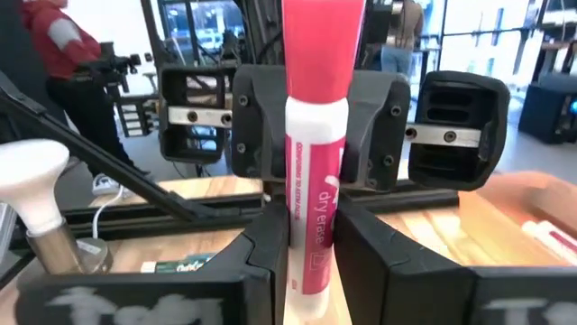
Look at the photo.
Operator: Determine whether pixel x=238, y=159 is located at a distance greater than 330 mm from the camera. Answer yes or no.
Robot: no
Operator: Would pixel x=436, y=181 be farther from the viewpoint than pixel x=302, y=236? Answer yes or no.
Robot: yes
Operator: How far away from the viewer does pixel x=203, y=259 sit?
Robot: roughly 367 mm
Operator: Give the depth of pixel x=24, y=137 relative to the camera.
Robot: roughly 364 mm
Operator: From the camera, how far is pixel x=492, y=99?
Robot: roughly 148 mm
